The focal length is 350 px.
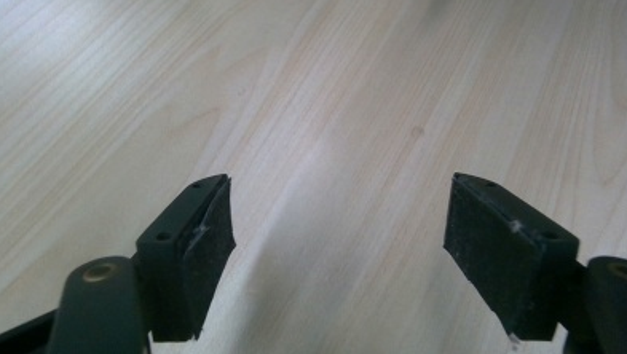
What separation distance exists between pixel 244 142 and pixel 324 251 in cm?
6.1

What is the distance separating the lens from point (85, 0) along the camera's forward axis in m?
0.189

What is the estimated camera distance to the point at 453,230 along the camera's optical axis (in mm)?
104

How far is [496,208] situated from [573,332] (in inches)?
1.10

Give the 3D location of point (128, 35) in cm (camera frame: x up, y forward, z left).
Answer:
(7.5, 18.1, 9.8)

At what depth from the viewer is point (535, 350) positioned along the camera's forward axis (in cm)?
12.0

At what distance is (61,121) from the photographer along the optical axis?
6.35 inches

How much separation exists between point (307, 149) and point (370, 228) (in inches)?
1.79

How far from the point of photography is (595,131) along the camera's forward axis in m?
0.162

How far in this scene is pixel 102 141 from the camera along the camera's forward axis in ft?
0.519

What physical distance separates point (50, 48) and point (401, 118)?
18.4 cm

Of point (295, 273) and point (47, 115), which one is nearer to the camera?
point (295, 273)

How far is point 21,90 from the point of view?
6.59 inches

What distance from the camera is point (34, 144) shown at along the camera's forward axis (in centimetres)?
15.7

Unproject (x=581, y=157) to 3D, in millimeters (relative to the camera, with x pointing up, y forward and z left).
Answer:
(9, 158, -121)

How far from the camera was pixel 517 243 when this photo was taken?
0.073 metres

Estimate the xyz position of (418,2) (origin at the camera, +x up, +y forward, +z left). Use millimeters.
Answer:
(96, 190, -58)

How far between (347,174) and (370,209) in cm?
1.9

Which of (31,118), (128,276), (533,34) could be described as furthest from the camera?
(533,34)

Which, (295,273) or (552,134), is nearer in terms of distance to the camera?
(295,273)

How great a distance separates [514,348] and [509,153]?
0.081 metres

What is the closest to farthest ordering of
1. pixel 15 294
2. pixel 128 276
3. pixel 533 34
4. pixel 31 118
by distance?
pixel 128 276
pixel 15 294
pixel 31 118
pixel 533 34
